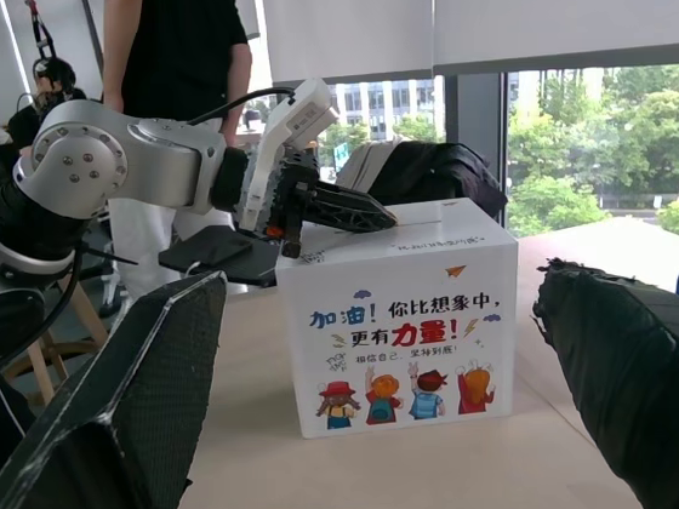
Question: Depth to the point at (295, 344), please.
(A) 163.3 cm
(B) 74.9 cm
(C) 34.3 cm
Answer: (C) 34.3 cm

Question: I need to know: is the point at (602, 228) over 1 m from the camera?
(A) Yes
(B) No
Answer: (B) No

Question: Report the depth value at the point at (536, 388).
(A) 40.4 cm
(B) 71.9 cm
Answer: (A) 40.4 cm

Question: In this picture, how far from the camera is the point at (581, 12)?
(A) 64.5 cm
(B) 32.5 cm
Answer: (A) 64.5 cm

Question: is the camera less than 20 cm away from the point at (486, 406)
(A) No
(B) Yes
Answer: (A) No

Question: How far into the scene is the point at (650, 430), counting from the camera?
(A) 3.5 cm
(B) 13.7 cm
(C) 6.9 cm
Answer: (C) 6.9 cm

